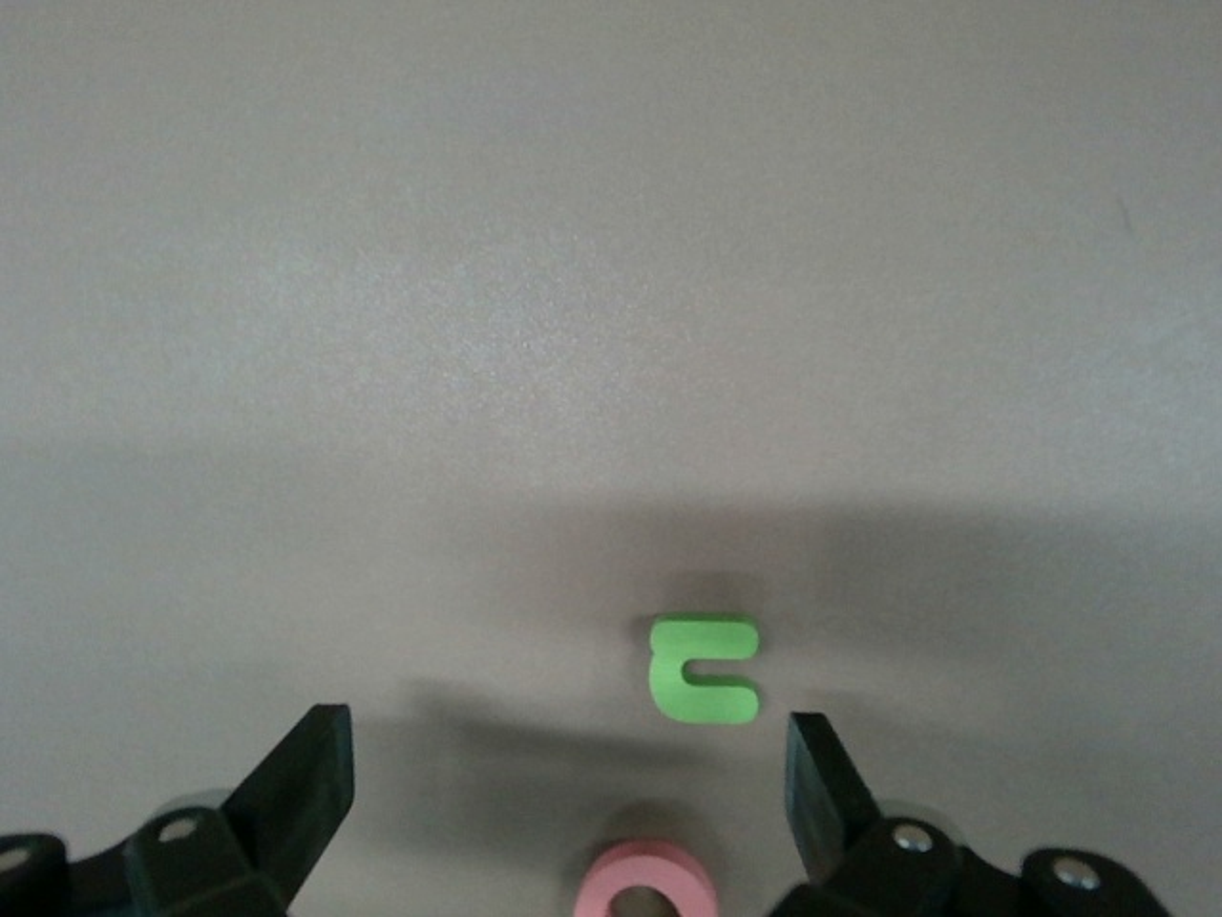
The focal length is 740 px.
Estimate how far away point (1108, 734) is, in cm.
16.6
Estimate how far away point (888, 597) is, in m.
0.169
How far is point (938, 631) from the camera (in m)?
0.169
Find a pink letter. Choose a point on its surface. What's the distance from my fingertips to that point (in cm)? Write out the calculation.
Where the fingertips would meet: at (570, 746), depth ≈ 16.4 cm
Pink letter: at (650, 881), depth ≈ 16.7 cm
Forward = object depth - fingertip depth = 16.7 - 16.4 = 0.3 cm
Right of the fingertips ≈ 1.8 cm
Down from the fingertips ≈ 3.2 cm
Straight-line distance = sqrt(forward^2 + right^2 + down^2) = sqrt(0.3^2 + 1.8^2 + 3.2^2) = 3.7 cm
